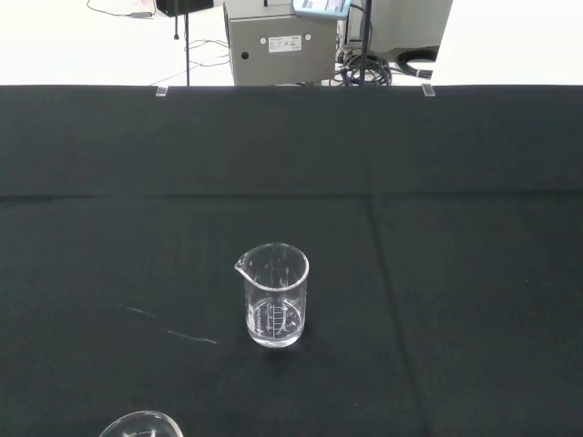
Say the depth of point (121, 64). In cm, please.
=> I'd say 270.1 cm.
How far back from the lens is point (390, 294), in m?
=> It's about 0.665 m away.
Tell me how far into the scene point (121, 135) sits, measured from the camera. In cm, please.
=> Roughly 91.5 cm from the viewpoint.
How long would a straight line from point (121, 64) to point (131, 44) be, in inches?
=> I get 8.9 in.
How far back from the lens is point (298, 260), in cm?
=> It's 58.9 cm away.
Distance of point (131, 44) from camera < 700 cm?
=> yes
